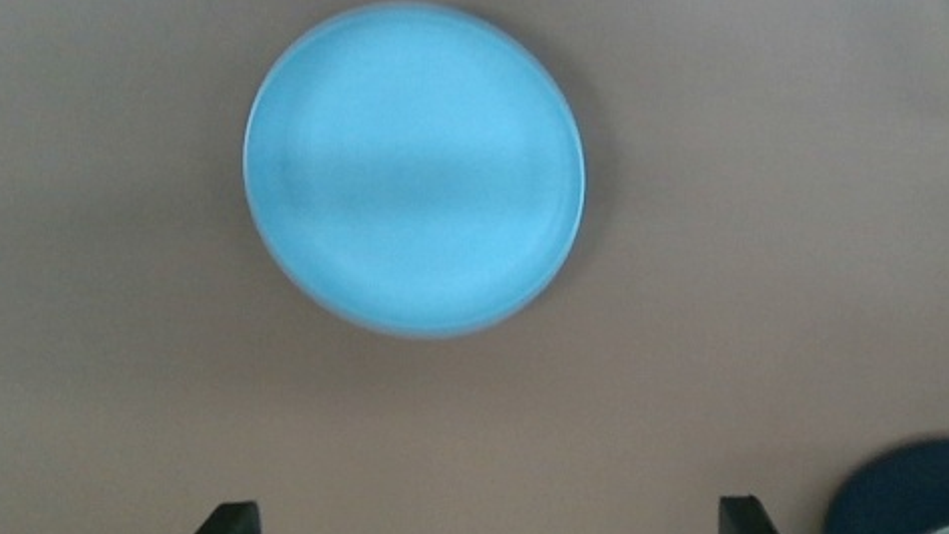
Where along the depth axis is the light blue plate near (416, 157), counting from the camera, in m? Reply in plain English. Relative to the camera, the light blue plate near (416, 157) sits at a depth of 0.471 m.
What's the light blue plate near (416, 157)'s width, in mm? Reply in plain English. From the image, the width of the light blue plate near (416, 157) is estimated at 199 mm.
